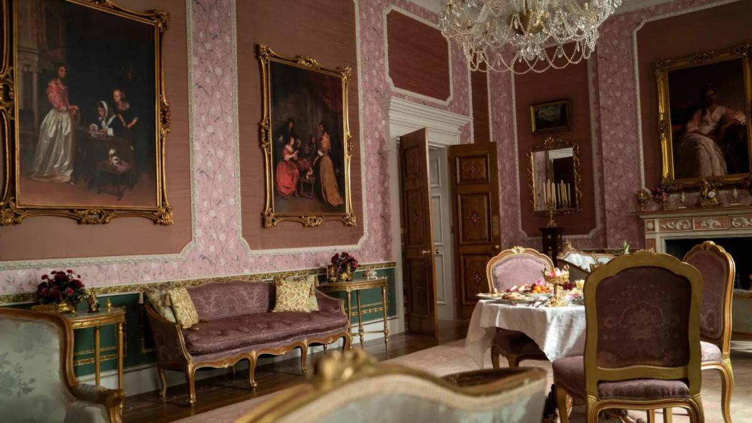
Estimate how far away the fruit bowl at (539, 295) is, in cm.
349.2
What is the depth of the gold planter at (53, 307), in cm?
411.7
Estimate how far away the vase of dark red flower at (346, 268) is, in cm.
637.5
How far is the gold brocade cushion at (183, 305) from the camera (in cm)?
469.5
